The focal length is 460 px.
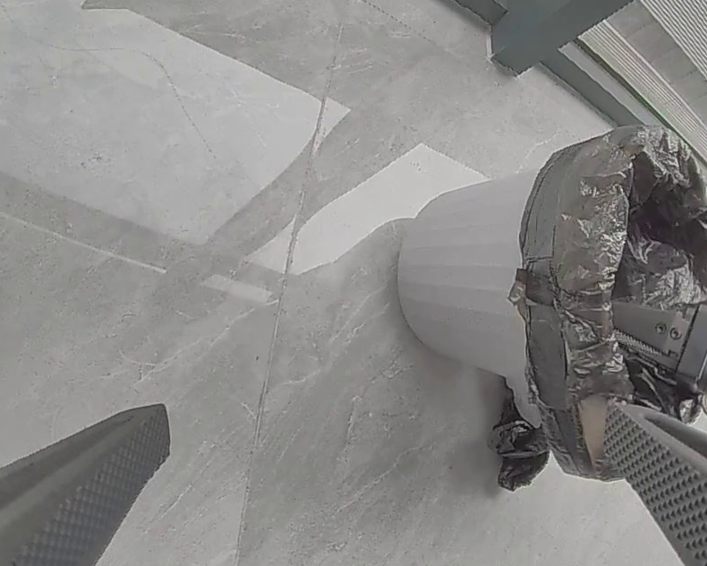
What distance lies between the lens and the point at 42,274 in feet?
1.057

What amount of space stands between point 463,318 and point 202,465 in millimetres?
240

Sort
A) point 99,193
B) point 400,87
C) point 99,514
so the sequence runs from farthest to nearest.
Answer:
point 400,87, point 99,193, point 99,514

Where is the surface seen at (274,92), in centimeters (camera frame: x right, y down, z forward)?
(-8.6, -19.7, 45.7)

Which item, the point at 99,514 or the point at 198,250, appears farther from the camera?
the point at 198,250

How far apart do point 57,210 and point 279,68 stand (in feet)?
0.891

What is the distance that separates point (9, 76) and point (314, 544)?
0.479 meters

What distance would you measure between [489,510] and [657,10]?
2.820 ft

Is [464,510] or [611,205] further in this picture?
[464,510]

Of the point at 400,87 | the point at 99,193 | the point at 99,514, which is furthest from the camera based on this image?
the point at 400,87

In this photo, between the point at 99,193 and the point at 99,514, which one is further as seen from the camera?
the point at 99,193

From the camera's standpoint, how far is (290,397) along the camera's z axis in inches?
16.21

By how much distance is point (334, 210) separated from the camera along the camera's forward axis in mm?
471

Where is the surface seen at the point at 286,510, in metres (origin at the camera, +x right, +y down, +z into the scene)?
(-0.057, 0.196, 0.389)

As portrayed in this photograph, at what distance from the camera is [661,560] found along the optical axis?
26.52 inches

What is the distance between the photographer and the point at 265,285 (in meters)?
0.417

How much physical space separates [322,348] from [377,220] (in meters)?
0.151

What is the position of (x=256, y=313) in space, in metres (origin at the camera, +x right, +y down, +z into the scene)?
(-0.084, 0.028, 0.409)

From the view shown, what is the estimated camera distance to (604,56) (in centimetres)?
78.7

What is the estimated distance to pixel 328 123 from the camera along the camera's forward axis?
48.8 centimetres

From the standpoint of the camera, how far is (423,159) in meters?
0.551

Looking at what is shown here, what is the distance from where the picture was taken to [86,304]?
0.337 meters

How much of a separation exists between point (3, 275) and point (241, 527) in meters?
0.267
